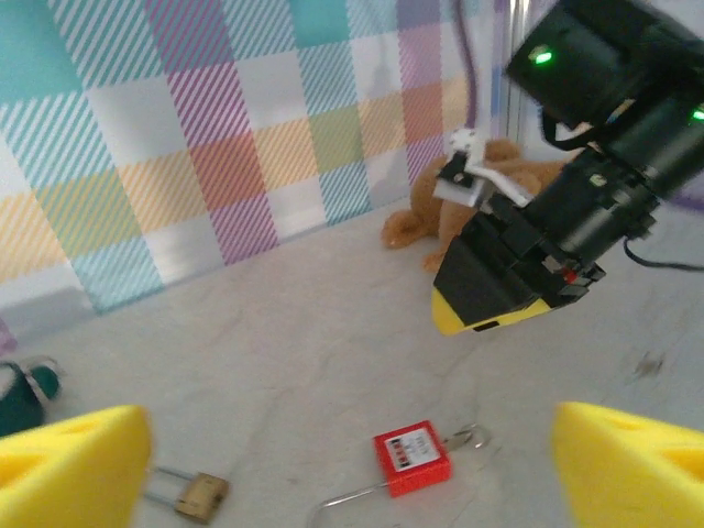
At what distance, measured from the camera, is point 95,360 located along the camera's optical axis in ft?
1.534

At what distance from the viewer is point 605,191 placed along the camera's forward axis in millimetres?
240

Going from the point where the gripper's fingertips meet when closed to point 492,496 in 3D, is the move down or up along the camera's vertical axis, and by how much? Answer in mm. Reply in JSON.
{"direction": "down", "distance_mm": 120}

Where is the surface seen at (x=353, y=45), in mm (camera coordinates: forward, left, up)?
(619, -11, 317)

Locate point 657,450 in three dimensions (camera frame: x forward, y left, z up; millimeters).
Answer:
(69, -50, -30)

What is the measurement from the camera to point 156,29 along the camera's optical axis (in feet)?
1.575

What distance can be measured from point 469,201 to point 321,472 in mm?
227

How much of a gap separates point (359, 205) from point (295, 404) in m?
0.414

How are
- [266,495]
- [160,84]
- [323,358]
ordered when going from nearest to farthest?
[266,495], [323,358], [160,84]

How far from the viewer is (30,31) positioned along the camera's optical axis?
0.423 m

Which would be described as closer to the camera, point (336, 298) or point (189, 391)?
point (189, 391)

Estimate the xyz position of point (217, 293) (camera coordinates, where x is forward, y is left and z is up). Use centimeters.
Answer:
(55.3, 16.5, -3.5)

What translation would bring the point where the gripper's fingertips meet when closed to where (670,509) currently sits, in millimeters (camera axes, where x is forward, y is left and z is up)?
(-31, -46, 0)

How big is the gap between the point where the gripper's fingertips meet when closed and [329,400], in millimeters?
298

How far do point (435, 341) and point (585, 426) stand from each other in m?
0.350

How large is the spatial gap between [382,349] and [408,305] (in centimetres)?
7.6

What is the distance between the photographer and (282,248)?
0.637m

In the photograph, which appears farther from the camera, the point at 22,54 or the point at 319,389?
the point at 22,54

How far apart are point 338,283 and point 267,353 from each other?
13.8 centimetres

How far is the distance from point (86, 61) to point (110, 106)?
0.158 ft

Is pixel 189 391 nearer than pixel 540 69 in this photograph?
No

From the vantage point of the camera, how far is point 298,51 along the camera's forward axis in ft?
1.895

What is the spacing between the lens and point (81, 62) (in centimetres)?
45.3

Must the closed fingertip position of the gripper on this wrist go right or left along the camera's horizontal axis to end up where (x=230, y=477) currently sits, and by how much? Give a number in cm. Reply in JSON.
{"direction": "left", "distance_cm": 8.8}

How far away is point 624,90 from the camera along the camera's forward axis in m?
0.227

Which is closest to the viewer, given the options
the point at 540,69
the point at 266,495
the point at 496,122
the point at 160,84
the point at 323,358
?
the point at 540,69

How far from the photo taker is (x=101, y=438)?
0.252ft
